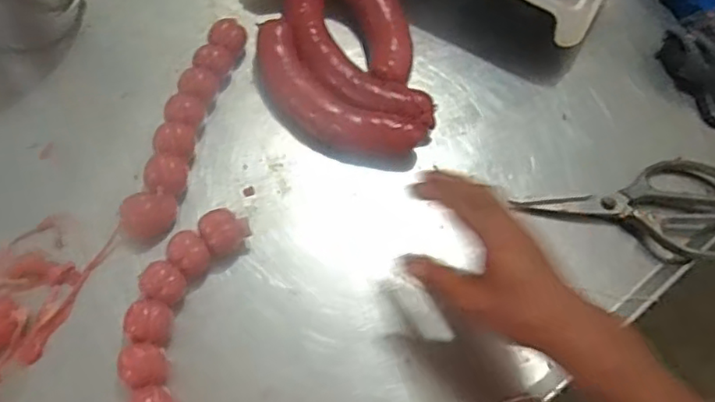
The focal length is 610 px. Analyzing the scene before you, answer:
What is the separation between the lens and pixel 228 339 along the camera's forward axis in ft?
1.631

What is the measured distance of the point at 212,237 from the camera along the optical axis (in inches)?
20.10

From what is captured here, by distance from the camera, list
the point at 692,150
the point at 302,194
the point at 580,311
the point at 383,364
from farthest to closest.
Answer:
the point at 692,150 > the point at 302,194 > the point at 383,364 > the point at 580,311

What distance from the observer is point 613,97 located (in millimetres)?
641

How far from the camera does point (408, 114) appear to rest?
1.849ft

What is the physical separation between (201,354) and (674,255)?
41.4 centimetres

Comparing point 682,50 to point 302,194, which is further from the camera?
point 682,50

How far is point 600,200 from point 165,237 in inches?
15.33

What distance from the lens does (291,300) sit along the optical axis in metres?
0.520

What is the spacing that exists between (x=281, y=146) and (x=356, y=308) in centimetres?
17.0

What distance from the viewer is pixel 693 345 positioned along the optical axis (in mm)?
1368

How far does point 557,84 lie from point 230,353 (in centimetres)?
41.5

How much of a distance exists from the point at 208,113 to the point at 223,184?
0.079 metres

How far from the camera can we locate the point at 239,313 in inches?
20.05

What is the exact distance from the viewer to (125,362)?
0.461m

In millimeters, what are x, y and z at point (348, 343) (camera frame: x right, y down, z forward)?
(-9, 116, 509)

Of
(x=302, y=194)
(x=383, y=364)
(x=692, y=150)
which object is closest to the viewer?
(x=383, y=364)

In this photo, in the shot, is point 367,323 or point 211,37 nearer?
point 367,323

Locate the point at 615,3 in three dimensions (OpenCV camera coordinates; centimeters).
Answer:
(27.9, -21.6, 67.7)

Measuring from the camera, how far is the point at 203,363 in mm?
484

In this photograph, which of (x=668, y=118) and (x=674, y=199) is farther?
(x=668, y=118)

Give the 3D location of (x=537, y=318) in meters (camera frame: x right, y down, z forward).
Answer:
(0.117, 0.076, 0.417)

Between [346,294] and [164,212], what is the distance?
0.173 m
